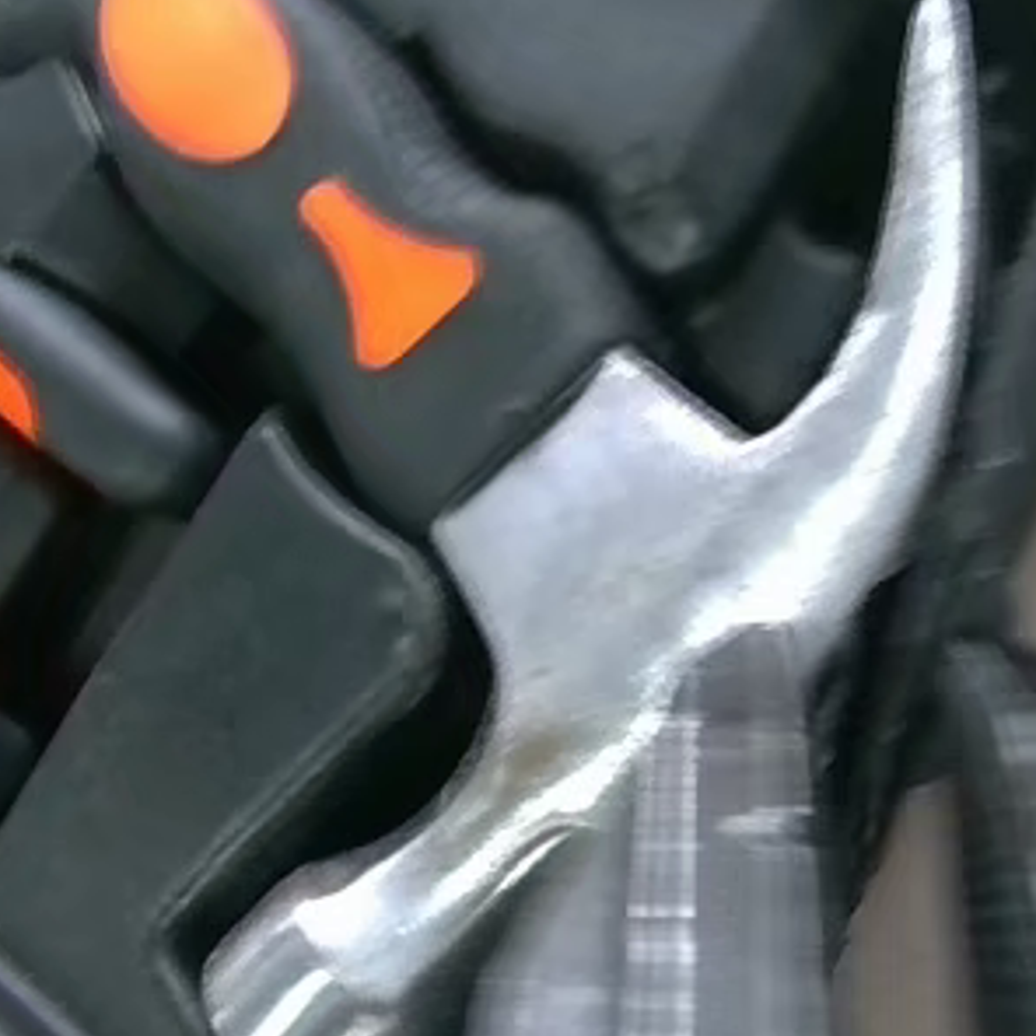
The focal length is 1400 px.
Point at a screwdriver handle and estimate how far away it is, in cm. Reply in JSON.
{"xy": [439, 306], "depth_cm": 10.9}
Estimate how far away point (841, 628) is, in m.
0.092
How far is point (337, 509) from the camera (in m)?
0.110
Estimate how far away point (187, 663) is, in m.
0.112
